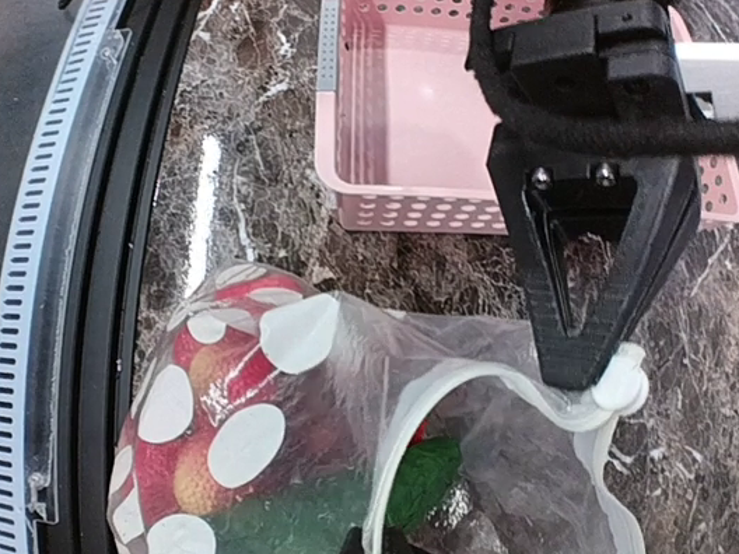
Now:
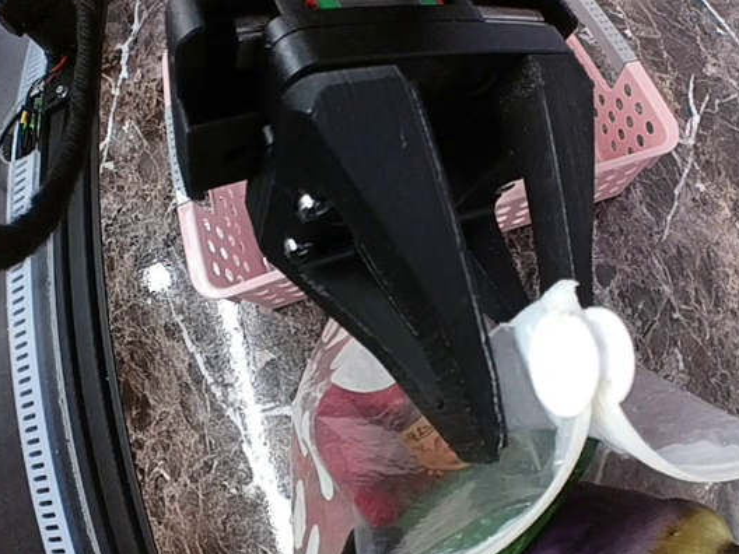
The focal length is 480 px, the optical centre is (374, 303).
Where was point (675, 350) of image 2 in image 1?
[678, 390]
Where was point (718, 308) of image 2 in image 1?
[717, 368]
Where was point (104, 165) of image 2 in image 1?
[198, 34]
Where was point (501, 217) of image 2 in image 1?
hidden
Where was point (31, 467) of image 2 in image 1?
[2, 316]
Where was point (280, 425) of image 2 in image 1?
hidden
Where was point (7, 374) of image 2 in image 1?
[8, 206]
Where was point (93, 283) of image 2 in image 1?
[148, 141]
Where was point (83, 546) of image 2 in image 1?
[37, 420]
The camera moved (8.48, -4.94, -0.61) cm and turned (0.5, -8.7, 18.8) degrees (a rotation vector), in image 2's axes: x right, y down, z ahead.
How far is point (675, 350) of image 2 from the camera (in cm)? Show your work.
Match in image 1: (678, 390)
Lens distortion: too large to triangulate
Depth by eye ≈ 28.6 cm
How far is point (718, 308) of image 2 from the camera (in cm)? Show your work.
Match in image 1: (717, 368)
Lens distortion: too large to triangulate
Depth by eye ≈ 28.6 cm
